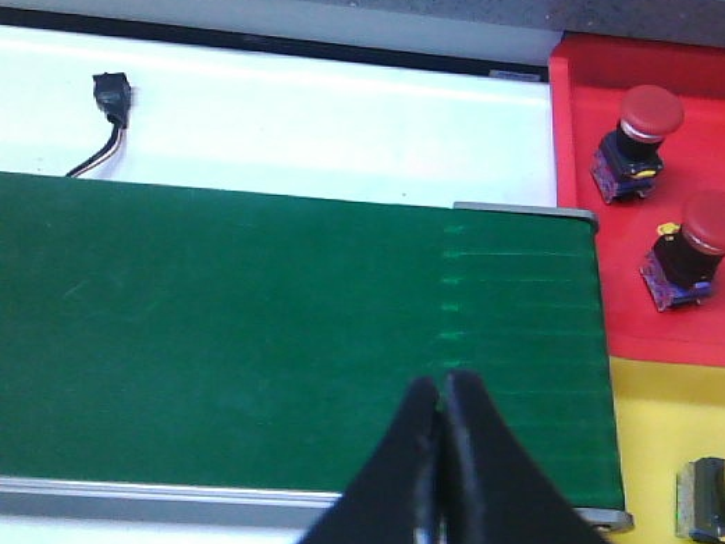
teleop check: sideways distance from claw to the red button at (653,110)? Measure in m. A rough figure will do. That's 0.12 meters to the right.
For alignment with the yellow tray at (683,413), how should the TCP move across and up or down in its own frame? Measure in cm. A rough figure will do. It's 13 centimeters to the right and 15 centimeters down.
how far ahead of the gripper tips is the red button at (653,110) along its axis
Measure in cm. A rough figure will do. 31 centimeters from the fingertips.
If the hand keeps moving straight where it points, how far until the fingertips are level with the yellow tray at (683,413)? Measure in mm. It's 228 millimeters.
